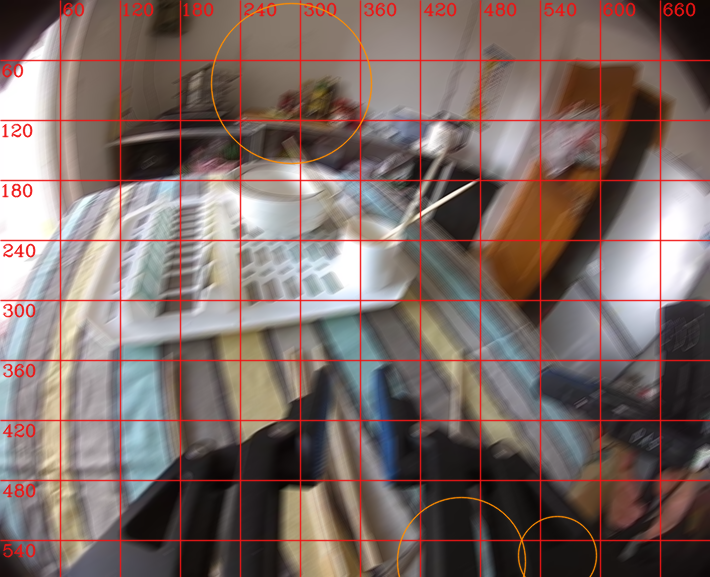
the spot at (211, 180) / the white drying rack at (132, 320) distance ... 37 cm
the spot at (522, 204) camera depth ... 168 cm
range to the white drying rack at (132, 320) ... 19 cm
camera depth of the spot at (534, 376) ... 30 cm
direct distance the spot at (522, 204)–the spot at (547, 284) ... 63 cm
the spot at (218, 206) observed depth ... 35 cm
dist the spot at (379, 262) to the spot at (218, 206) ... 26 cm
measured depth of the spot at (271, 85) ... 111 cm
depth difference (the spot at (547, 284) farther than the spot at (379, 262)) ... 128 cm
